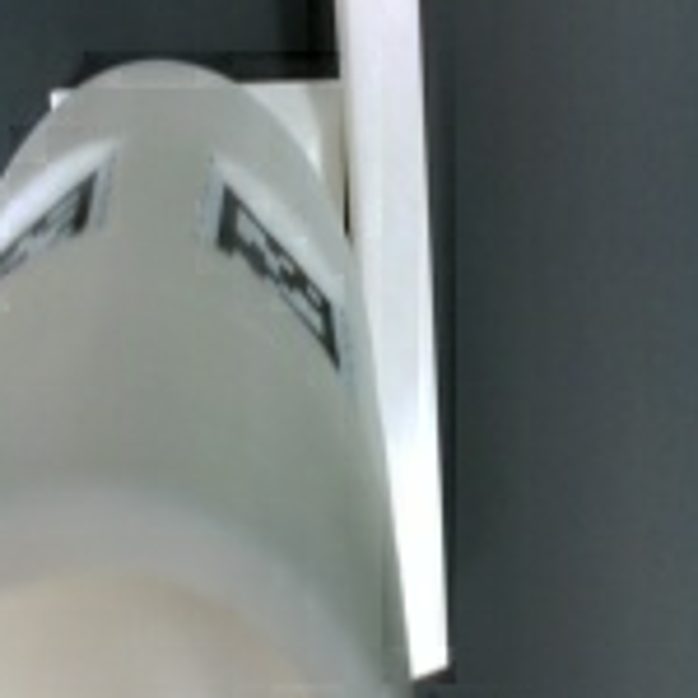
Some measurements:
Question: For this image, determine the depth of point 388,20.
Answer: About 8 inches

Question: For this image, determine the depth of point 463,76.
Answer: About 9 inches

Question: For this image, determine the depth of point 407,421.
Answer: About 9 inches

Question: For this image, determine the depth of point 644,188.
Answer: About 10 inches

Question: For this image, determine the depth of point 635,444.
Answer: About 10 inches

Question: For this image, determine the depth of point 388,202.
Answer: About 8 inches

